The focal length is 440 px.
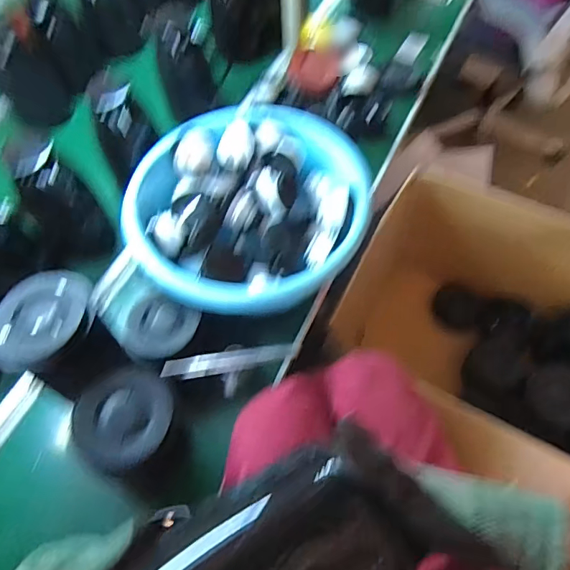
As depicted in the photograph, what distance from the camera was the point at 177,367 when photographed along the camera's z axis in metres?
0.629

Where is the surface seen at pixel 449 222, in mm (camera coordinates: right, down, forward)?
(393, -149, 1054)

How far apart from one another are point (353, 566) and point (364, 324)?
0.864m

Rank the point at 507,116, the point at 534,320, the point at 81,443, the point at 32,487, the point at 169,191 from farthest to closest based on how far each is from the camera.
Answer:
the point at 507,116, the point at 534,320, the point at 169,191, the point at 32,487, the point at 81,443

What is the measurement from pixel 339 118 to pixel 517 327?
0.642m

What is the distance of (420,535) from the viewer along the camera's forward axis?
0.347 m

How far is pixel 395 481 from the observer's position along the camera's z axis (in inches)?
10.73

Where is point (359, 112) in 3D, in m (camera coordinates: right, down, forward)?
(0.150, -0.349, 0.888)

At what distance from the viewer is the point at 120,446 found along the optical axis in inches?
19.99

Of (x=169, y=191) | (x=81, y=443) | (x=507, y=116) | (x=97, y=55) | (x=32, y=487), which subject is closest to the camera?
(x=81, y=443)

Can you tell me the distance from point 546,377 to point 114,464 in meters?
0.827

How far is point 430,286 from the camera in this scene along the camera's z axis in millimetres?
1103

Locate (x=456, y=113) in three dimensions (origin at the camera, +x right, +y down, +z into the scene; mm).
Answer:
(592, -590, 1515)

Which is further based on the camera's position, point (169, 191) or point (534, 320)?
point (534, 320)

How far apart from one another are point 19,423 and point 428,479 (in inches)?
23.40

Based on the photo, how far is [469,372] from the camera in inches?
42.44

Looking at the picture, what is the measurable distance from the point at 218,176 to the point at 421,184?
0.427m

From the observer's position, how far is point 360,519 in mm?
300

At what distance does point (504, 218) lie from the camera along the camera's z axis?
3.320 feet

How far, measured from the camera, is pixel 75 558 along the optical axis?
10.11 inches

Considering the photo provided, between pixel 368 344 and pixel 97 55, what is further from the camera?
pixel 368 344

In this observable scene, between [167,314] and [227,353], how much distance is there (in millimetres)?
105
